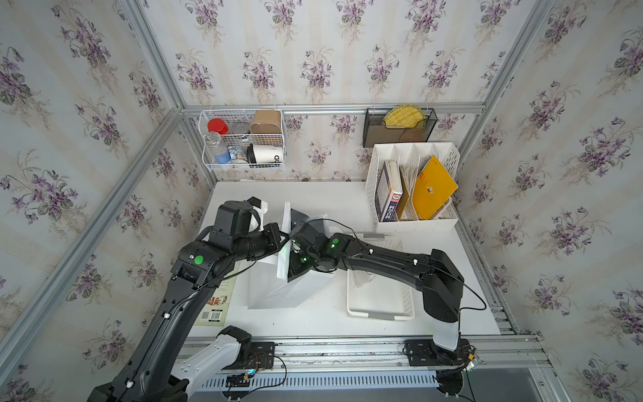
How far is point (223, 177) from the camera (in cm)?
124.5
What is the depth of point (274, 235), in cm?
55.7
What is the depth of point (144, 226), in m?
0.80
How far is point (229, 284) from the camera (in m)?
0.89
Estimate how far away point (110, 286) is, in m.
0.67
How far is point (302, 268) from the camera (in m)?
0.71
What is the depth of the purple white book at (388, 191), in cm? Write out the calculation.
Actual size ~ 24.2 cm
Edge pixels: (388, 160), (388, 222)
Size in the image = 222 - 160 = 62 px
Focal length ~ 240 px
Depth = focal length * actual size / size in the image = 240 * 24.2 / 62 = 93.7 cm
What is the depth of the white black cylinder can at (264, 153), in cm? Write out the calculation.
Actual size ~ 13.7 cm
Edge pixels: (246, 153), (283, 153)
Size in the image = 283 - 246 = 37 px
Depth = focal length * actual size / size in the image = 240 * 13.7 / 37 = 88.9 cm
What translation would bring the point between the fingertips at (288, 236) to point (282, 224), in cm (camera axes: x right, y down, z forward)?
-1.9, -3.1, 0.3
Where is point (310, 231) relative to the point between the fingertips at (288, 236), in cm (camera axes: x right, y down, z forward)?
6.1, -1.9, -4.3
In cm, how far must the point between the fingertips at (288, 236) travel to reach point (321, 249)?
10.2
